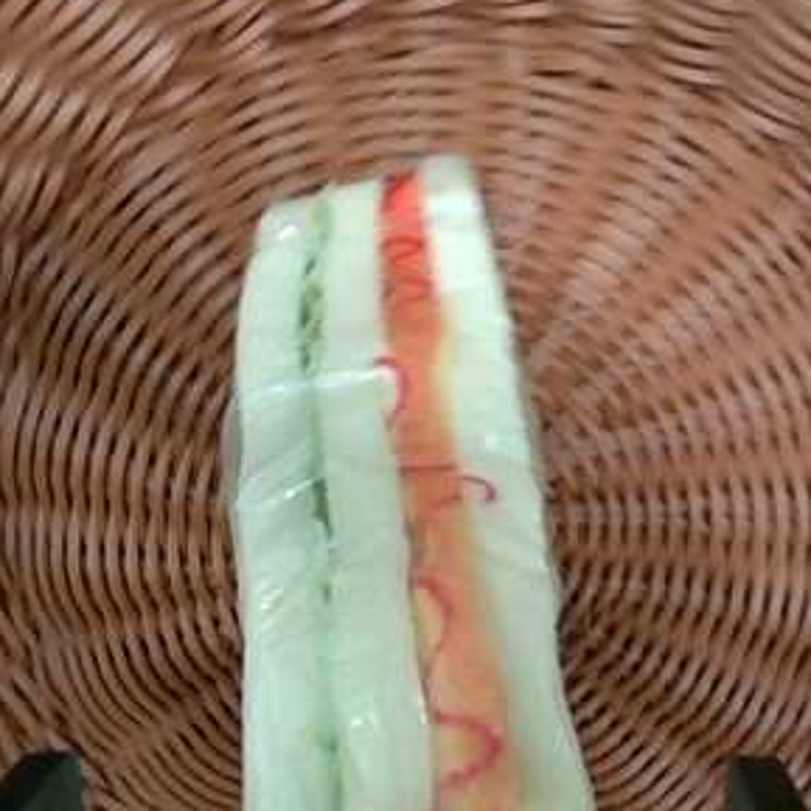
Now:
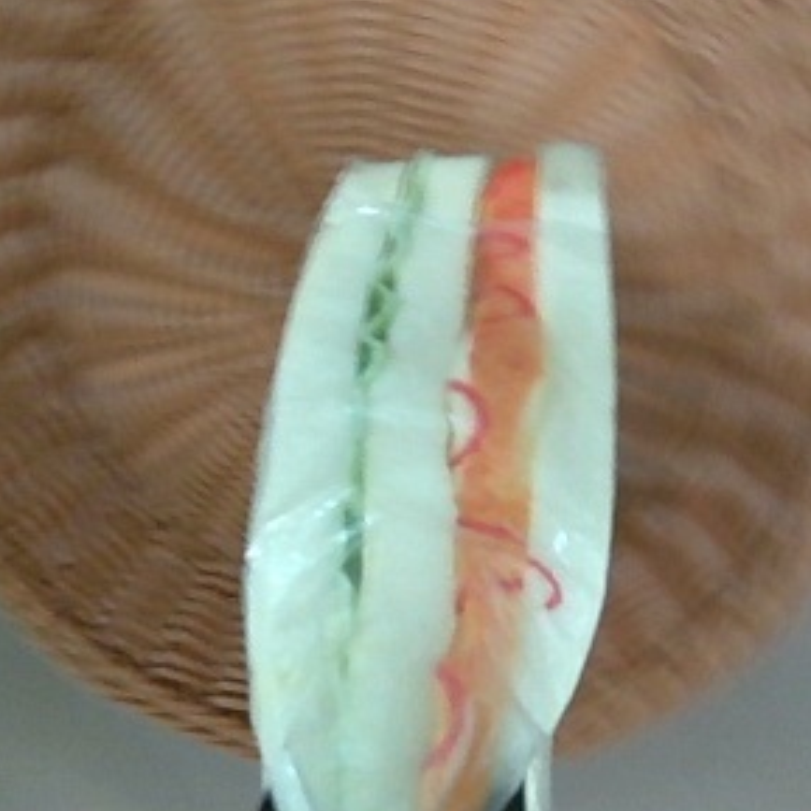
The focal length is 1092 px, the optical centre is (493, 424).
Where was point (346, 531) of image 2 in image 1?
moved
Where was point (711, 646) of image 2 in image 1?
out of view
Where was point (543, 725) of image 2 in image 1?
moved
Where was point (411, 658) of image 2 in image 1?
moved
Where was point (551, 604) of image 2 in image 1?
moved
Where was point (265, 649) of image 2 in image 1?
moved
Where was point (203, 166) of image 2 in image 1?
[199, 365]
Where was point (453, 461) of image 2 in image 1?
moved
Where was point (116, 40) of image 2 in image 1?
[83, 215]
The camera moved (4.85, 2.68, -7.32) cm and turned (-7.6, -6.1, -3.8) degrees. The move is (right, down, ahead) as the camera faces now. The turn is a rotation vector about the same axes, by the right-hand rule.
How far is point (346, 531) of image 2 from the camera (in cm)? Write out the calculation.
In image 1: it moved, so can't triangulate
Depth by eye ≈ 13.4 cm
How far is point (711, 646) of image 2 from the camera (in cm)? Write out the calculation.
In image 1: out of view, so can't triangulate
Depth by eye ≈ 30.8 cm
